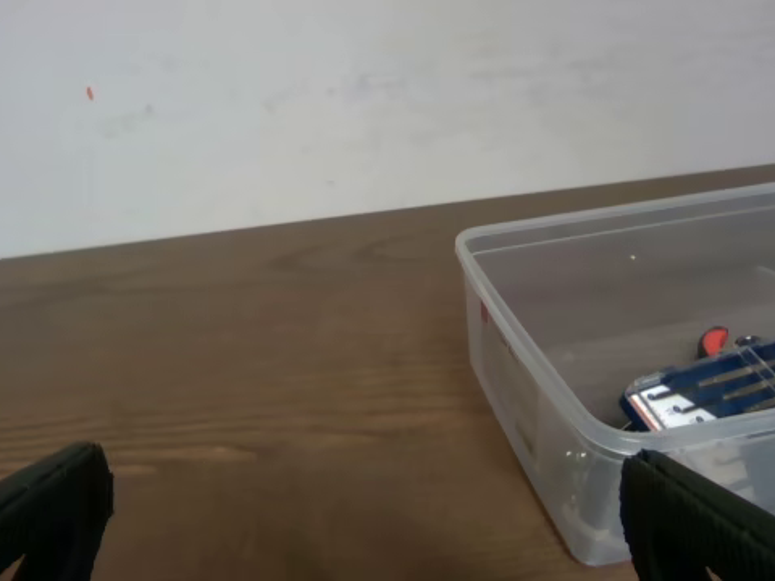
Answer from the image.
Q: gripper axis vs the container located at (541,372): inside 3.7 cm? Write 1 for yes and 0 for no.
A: 0
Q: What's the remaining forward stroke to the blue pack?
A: 16 cm
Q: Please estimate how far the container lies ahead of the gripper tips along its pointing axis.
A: 11 cm
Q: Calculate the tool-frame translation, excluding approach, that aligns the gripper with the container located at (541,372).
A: right by 7 cm, down by 5 cm
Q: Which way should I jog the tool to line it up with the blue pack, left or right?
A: right
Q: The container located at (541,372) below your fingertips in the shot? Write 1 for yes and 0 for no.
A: 0
